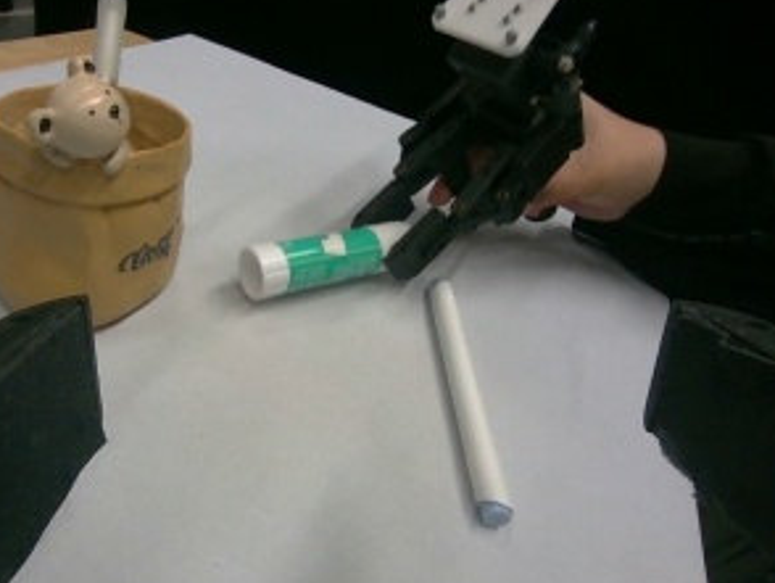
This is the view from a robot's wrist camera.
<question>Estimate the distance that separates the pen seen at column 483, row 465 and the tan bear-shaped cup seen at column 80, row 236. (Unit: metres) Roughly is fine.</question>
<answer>roughly 0.17 metres</answer>
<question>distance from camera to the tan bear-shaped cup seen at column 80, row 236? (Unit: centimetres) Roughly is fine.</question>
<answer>About 21 centimetres.</answer>
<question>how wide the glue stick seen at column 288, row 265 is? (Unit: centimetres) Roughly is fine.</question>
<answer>Approximately 2 centimetres.</answer>
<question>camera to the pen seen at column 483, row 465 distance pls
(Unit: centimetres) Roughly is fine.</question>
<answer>That's 22 centimetres.</answer>
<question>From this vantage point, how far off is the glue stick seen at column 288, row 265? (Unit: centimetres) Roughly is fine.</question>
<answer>Around 27 centimetres.</answer>
